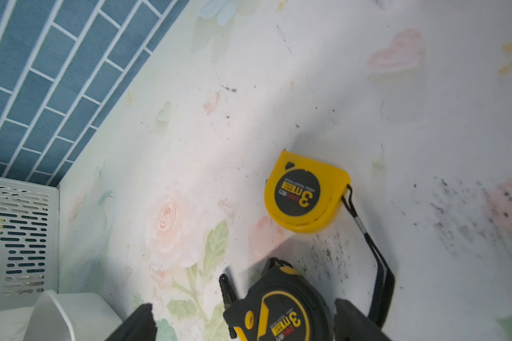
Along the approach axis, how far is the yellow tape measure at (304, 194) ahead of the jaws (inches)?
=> 3.2 inches from the fingertips.
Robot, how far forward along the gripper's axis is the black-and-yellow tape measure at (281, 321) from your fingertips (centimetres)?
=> 3.0 centimetres in the pointing direction.
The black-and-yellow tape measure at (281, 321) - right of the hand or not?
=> Yep.
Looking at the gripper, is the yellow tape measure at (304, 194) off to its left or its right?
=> Right, that's it.
